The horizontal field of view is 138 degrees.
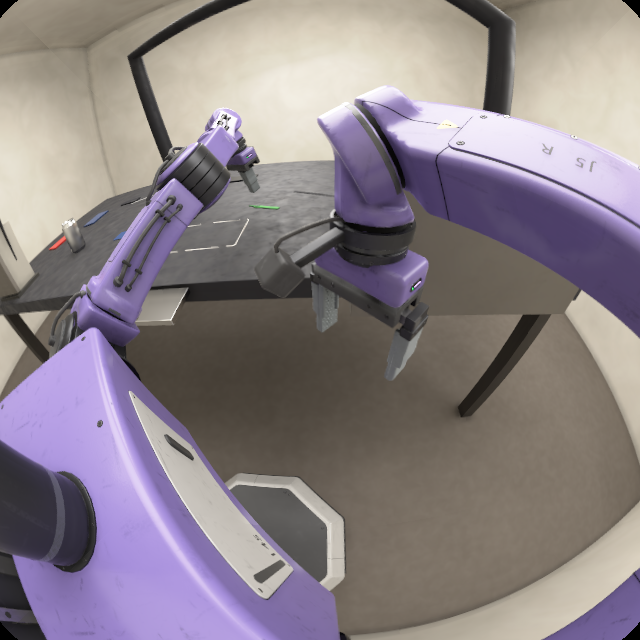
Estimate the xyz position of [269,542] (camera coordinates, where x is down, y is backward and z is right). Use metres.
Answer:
(0.252, -0.223, -0.057)

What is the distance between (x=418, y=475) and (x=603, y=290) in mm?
1090

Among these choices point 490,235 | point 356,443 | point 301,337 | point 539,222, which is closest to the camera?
point 539,222

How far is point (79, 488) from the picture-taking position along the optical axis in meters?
0.09

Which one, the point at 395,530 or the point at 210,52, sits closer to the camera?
the point at 395,530

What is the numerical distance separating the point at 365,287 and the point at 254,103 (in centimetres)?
295.7

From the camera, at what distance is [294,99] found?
2038 millimetres

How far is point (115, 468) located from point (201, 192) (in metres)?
0.33

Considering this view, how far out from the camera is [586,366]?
45.65 inches

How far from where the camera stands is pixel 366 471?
93.3cm

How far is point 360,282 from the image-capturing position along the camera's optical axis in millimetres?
214

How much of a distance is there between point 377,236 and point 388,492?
3.381ft

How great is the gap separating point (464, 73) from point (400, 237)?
130.59 inches

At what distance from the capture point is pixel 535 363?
1235 millimetres

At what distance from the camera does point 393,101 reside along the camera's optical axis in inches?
4.51

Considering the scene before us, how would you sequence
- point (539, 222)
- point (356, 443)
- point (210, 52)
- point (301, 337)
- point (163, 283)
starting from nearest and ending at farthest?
point (539, 222), point (163, 283), point (356, 443), point (301, 337), point (210, 52)

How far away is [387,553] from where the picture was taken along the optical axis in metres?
0.68

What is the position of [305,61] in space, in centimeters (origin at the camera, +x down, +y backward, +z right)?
(-255.0, -172.9, -14.3)

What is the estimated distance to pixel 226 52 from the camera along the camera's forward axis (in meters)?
1.57

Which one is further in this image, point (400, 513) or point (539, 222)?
point (400, 513)

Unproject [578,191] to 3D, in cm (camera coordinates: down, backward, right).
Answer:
(-4.7, -5.6, 9.5)

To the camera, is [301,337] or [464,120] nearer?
[464,120]

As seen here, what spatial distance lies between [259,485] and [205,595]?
746 millimetres
